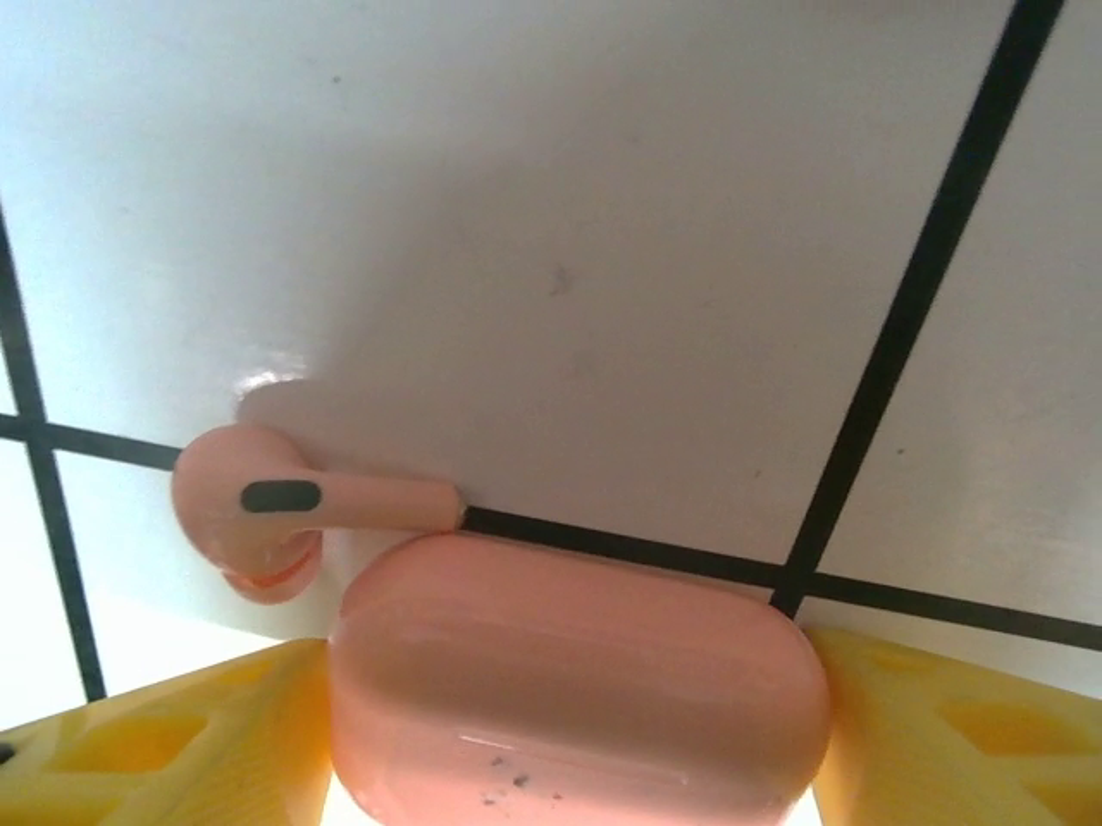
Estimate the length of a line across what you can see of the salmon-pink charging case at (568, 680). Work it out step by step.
Physical span ≈ 5.7 cm
Edge pixels: (333, 680), (825, 680)
Span in pixels = 825 − 333 = 492 px
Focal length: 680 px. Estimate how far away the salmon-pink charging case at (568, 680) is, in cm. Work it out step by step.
Depth = focal length × physical span / span in pixels = 680 × 5.7 / 492 = 7.9 cm
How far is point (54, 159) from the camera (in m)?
0.071
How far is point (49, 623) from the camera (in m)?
0.104
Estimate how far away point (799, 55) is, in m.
0.060
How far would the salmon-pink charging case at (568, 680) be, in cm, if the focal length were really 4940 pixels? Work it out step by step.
Depth = focal length × physical span / span in pixels = 4940 × 5.7 / 492 = 57.2 cm
